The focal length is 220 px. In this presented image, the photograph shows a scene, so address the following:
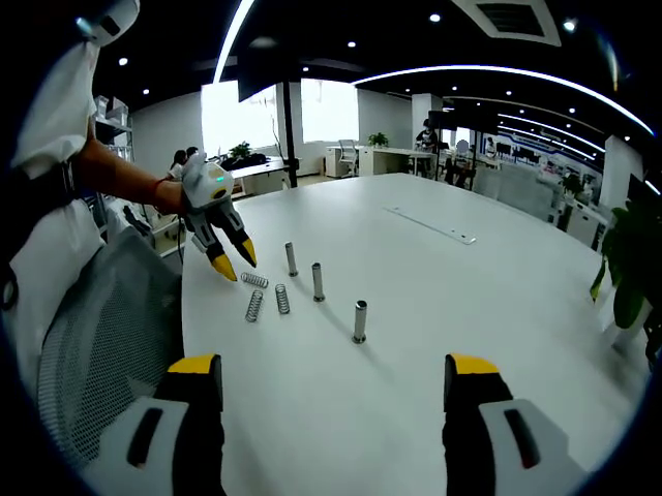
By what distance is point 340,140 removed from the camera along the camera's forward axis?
170.76 inches

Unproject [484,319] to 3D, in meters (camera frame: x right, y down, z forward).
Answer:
(0.214, 0.090, 0.248)

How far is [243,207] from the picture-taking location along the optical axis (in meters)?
0.728

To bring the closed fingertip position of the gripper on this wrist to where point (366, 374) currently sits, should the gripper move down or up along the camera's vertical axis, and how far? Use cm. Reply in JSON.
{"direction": "down", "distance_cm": 6.2}

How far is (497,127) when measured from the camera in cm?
179.1

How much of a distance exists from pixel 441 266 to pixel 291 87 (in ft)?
16.900

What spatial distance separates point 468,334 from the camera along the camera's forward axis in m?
0.234

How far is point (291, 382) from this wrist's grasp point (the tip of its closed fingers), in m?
0.111

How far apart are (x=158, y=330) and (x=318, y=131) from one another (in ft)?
17.250

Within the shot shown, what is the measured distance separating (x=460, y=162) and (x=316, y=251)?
4732 mm

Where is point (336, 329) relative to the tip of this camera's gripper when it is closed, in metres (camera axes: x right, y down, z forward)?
(-0.001, 0.029, 0.137)

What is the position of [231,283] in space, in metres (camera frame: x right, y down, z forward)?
(-0.179, 0.047, 0.347)

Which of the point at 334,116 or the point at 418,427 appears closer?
the point at 418,427

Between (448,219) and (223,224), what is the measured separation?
57.0 centimetres

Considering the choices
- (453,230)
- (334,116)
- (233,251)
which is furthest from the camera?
(334,116)

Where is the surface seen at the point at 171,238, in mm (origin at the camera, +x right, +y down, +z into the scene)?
(-2267, -258, 2407)

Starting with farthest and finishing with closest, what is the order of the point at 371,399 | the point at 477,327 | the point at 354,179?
the point at 354,179
the point at 477,327
the point at 371,399

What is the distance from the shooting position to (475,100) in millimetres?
3635

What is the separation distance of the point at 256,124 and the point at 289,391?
15.803 feet

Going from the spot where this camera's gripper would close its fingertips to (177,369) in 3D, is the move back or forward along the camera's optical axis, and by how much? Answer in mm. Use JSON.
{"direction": "back", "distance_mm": 48}

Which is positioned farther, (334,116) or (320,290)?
(334,116)

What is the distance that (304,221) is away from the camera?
0.573 m

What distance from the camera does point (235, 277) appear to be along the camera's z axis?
323 millimetres

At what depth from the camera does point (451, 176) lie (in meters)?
3.967

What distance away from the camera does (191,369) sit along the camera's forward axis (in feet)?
0.263

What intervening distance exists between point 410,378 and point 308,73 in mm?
5549

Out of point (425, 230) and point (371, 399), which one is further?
point (425, 230)
